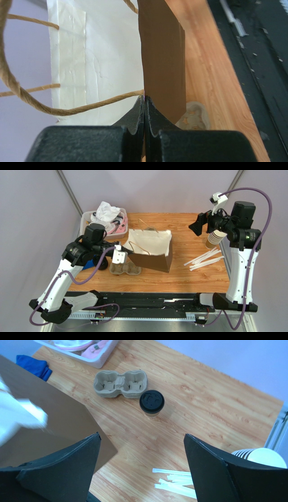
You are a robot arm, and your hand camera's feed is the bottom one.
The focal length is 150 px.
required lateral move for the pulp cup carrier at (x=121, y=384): Left
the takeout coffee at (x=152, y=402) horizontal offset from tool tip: Right by 3.4cm
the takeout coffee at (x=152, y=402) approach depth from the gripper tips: 28.2cm
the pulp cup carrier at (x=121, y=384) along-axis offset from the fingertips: 38.0cm
